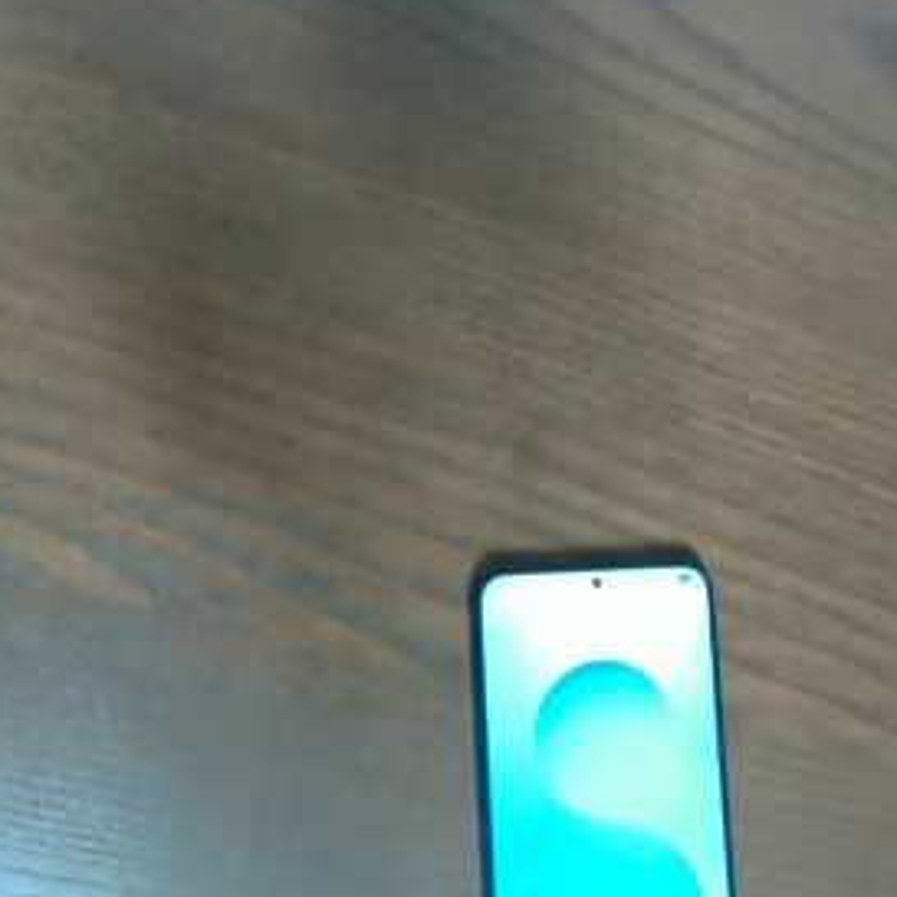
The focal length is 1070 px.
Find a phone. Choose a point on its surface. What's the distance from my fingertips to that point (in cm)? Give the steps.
Where the fingertips would meet: at (431, 823), depth ~ 9.5 cm
Phone: at (606, 826), depth ~ 30.7 cm
Forward = object depth - fingertip depth = 30.7 - 9.5 = 21.2 cm
Right of the fingertips ~ 4.8 cm
Down from the fingertips ~ 7.6 cm
Distance = sqrt(forward**2 + right**2 + down**2) = sqrt(21.2**2 + 4.8**2 + 7.6**2) = 23.0 cm
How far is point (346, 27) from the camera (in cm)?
33.5
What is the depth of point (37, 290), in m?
0.300
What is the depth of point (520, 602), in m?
0.314
